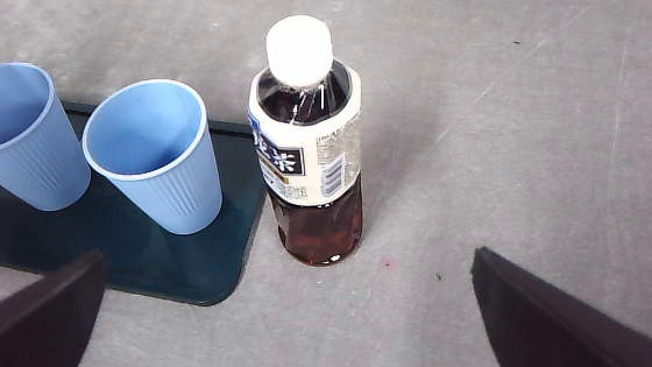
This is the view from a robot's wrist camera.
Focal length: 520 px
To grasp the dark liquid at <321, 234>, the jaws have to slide right.
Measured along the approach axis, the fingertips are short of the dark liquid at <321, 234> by 202 millimeters.
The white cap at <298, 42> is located 146 millimeters from the end effector's fingertips.
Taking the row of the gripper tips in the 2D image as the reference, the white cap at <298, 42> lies above it.
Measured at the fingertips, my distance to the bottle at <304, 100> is 144 millimeters.
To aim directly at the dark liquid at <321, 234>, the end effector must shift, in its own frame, down.
